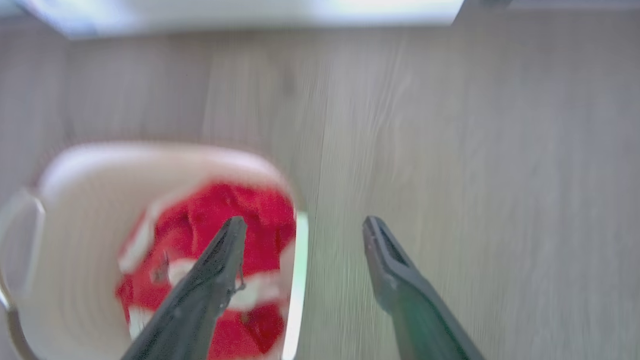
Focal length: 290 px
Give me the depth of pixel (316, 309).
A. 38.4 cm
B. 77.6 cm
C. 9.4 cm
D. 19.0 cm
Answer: A
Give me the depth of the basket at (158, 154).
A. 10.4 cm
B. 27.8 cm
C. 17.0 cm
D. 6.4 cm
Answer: B
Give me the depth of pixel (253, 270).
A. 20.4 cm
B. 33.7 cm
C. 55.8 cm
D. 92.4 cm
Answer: B
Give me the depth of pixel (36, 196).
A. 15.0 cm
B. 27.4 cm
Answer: B
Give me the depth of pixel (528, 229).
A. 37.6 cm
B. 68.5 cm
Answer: A
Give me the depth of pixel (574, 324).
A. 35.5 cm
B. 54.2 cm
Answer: A
